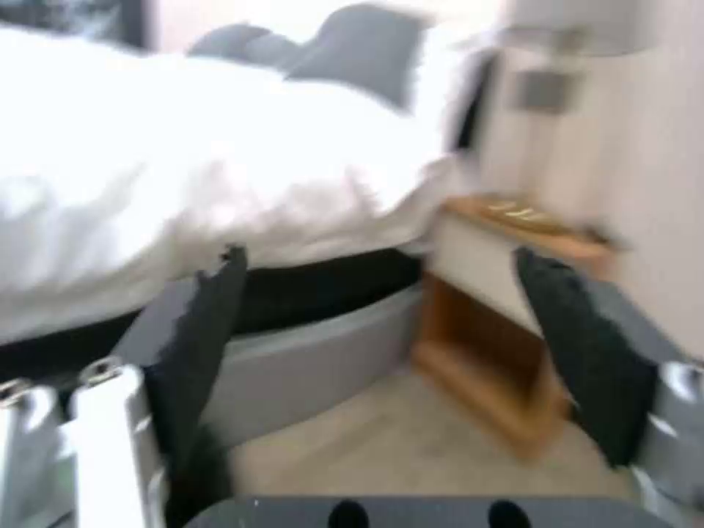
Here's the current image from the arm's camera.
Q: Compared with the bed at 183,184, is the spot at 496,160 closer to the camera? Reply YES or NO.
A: NO
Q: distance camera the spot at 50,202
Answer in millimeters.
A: Maybe 459 mm.
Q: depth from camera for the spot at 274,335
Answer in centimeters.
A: Around 81.4 cm.
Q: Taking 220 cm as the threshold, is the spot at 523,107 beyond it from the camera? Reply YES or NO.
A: NO
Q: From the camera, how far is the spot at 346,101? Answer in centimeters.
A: 87.5 cm or so.
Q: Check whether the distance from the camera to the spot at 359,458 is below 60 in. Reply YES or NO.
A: YES
